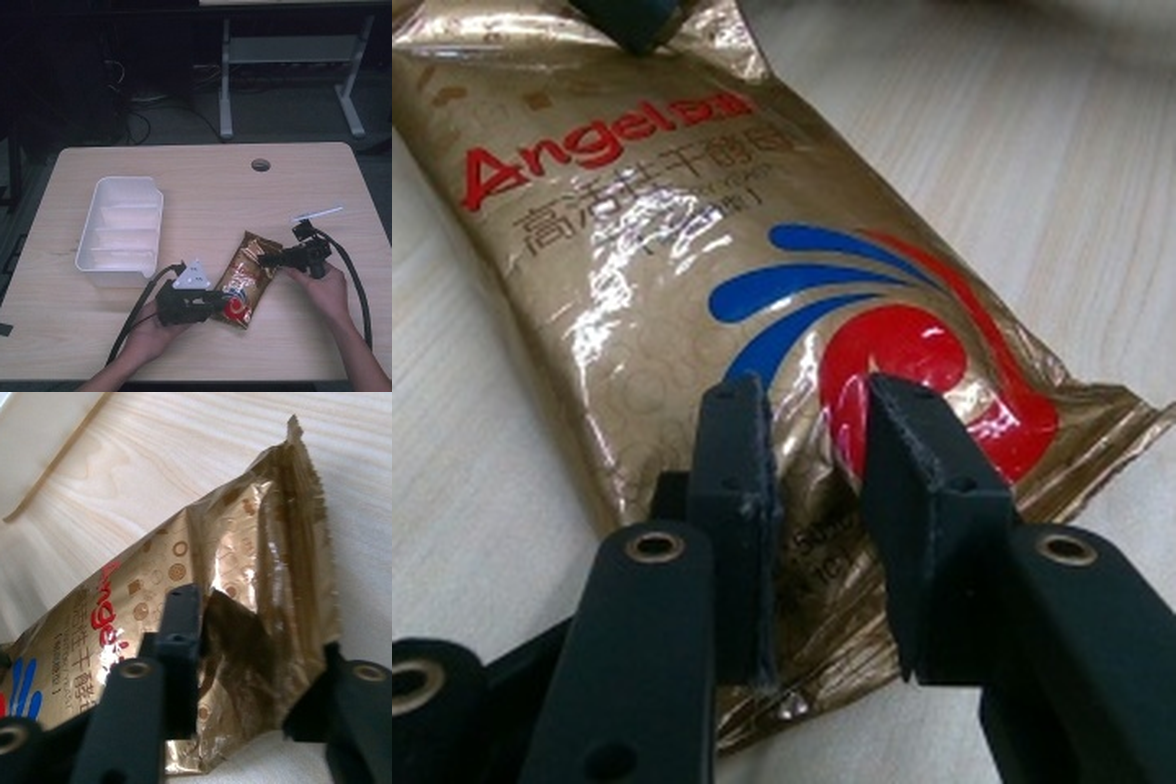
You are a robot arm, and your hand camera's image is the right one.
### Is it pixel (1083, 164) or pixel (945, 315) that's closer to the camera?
The nearer to the camera, of pixel (1083, 164) and pixel (945, 315), is pixel (945, 315).

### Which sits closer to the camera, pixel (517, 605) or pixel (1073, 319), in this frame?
Of pixel (517, 605) and pixel (1073, 319), the one in front from the camera's view is pixel (517, 605).

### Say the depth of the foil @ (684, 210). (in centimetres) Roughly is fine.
The picture puts the foil @ (684, 210) at a depth of 12 centimetres.

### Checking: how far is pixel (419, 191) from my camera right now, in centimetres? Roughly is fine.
As far as I can tell, pixel (419, 191) is 16 centimetres from the camera.

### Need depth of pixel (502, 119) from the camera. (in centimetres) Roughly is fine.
Measured from the camera, pixel (502, 119) is 13 centimetres away.

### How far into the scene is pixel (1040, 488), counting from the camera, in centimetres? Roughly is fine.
The distance from the camera to pixel (1040, 488) is 10 centimetres.

